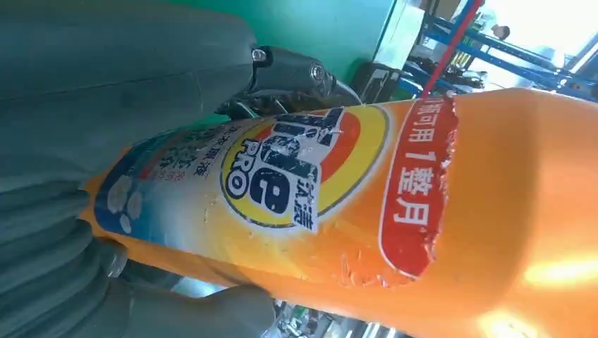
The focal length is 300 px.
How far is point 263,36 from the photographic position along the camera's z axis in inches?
14.94

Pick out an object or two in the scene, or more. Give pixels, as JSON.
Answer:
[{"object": "bottle", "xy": [352, 197]}]
